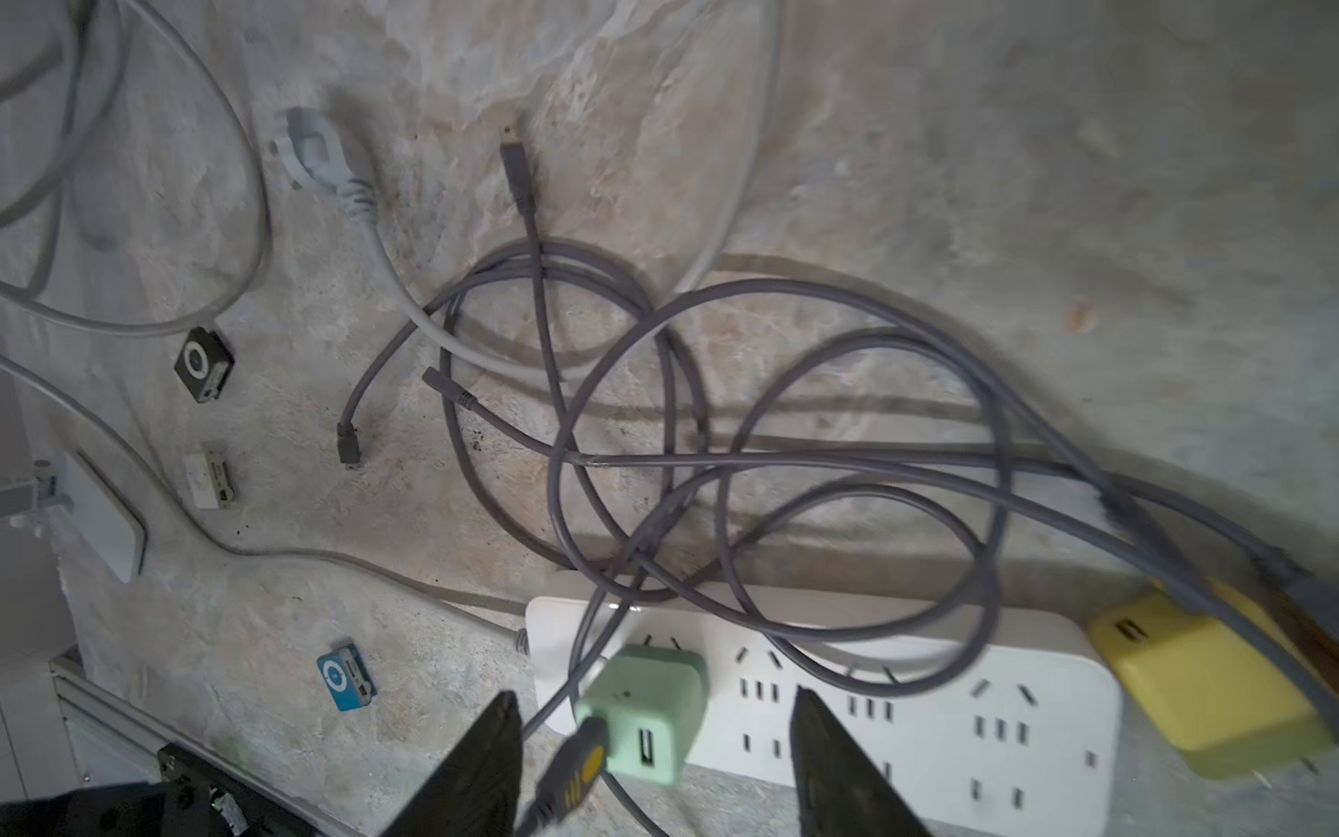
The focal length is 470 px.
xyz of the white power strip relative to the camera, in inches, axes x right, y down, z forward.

(4.9, 4.1, 6.7)

